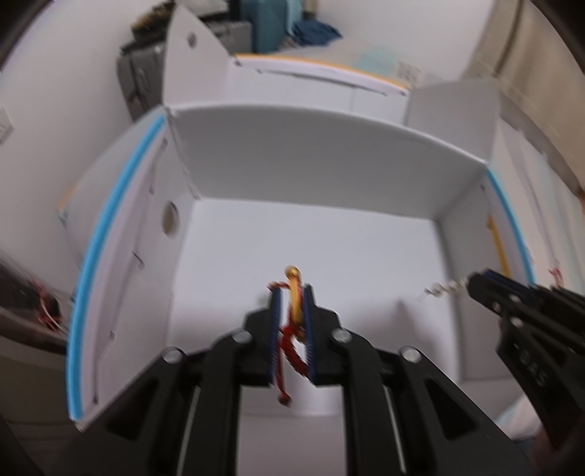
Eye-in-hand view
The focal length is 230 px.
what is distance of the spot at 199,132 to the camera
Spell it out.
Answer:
seventeen centimetres
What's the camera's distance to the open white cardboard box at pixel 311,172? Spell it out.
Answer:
twenty-one centimetres
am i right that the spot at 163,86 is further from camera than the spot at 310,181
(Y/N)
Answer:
N
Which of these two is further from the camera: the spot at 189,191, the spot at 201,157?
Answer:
the spot at 189,191
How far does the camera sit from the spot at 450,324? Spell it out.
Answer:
twenty centimetres
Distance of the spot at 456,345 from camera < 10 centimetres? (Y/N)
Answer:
N
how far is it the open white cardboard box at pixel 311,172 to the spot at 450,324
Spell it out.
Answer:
twenty-four centimetres
